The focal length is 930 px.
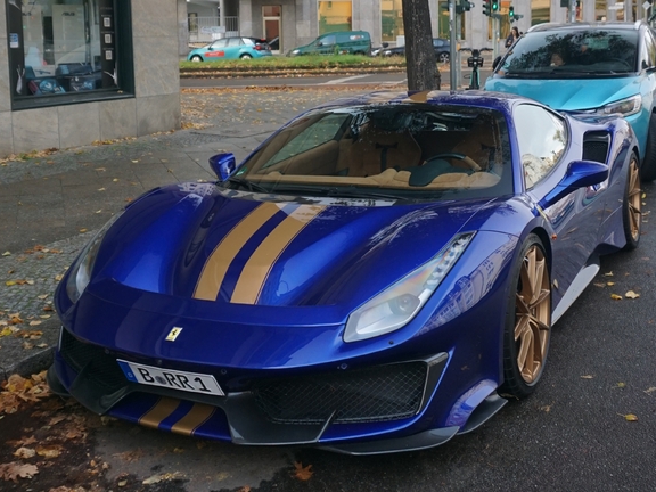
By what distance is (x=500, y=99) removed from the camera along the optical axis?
530 centimetres

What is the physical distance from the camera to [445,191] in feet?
14.9

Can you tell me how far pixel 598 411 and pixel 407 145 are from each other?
1.72 metres

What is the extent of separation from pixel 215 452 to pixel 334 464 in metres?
0.50

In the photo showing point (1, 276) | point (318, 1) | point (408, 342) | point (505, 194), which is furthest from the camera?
point (318, 1)

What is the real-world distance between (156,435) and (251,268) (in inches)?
33.1

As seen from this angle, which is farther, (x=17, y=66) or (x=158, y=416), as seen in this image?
(x=17, y=66)

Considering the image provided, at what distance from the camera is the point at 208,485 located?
3.52 meters

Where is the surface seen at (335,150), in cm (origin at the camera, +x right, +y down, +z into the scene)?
(4, -53, 514)

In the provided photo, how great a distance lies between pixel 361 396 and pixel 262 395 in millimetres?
367

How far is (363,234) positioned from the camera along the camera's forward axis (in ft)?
13.1

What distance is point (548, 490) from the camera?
3.40 meters

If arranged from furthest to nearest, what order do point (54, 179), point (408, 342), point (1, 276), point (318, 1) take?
point (318, 1) → point (54, 179) → point (1, 276) → point (408, 342)

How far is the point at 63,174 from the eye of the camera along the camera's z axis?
409 inches

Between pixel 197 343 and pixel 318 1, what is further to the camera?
pixel 318 1

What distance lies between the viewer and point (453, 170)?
473 cm

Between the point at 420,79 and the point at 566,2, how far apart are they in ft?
67.8

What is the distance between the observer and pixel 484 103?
5.20 m

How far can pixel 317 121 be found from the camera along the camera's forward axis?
5466 mm

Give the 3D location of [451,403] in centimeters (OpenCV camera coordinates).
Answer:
(46, 59, 349)

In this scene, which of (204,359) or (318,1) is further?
(318,1)

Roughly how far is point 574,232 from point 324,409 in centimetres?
228

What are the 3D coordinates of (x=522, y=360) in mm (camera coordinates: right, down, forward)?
(865, 510, 4129)
